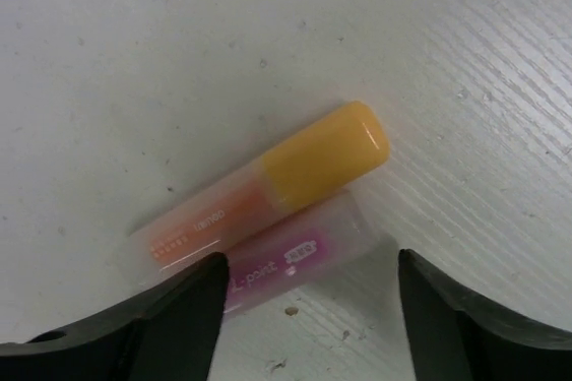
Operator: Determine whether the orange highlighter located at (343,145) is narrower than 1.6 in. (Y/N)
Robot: Y
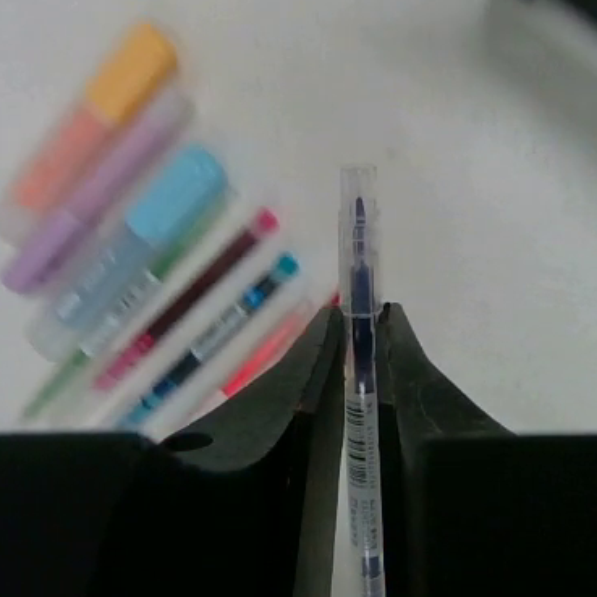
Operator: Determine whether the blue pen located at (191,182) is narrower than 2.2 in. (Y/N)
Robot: Y
